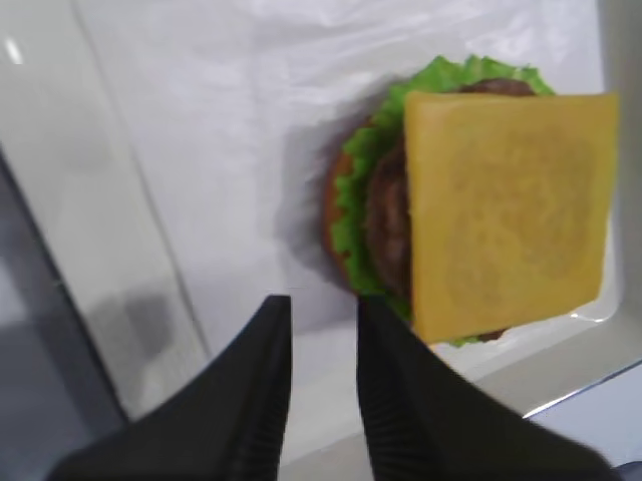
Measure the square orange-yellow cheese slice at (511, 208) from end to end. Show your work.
Physical size ≈ 8.0 cm
Opposite edges: (511, 97), (511, 326)
Size in pixels = 326 − 97 = 229 px
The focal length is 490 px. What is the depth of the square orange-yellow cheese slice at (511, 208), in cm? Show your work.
Distance from the camera = focal length × physical size / size in pixels = 490 × 8.0 / 229 = 17.1 cm
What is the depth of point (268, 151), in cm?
18.4
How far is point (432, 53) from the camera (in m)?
0.20
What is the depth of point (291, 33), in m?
0.18
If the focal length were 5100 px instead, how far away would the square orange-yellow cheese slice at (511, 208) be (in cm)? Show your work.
Distance from the camera = focal length × physical size / size in pixels = 5100 × 8.0 / 229 = 178.2 cm
